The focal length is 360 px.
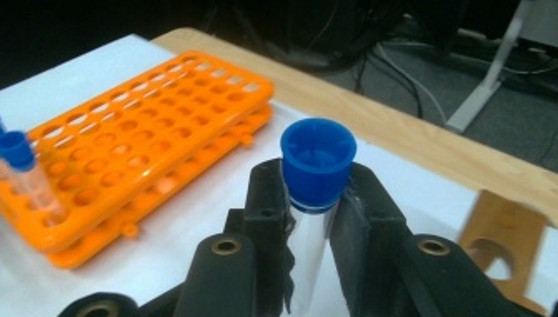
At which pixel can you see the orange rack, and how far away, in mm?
(137, 147), 288 mm

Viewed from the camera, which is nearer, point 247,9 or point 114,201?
point 114,201

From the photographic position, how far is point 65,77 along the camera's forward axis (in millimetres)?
459

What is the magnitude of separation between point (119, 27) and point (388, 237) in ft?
4.559

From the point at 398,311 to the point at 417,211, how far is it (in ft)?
0.831

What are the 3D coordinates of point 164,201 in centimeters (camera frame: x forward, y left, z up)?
(29.4, 9.4, -3.5)

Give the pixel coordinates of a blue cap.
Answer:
[317, 167]

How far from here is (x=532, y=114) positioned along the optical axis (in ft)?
4.770

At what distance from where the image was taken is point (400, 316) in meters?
0.069

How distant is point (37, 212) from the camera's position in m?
0.240

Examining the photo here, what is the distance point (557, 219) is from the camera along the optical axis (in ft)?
1.059

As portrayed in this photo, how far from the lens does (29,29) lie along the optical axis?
96.3 cm

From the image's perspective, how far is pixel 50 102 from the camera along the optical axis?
41.9cm

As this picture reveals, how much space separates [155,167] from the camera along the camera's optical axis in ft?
0.897

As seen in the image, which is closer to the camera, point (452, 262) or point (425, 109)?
point (452, 262)

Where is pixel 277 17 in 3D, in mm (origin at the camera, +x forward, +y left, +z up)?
(1475, 7, 566)

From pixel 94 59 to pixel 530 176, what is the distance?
0.540 metres

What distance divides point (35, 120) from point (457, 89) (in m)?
1.611

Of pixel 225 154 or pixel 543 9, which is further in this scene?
pixel 543 9
